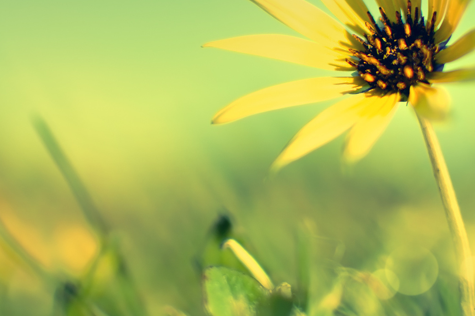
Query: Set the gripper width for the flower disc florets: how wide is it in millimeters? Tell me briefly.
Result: Approximately 12 mm.
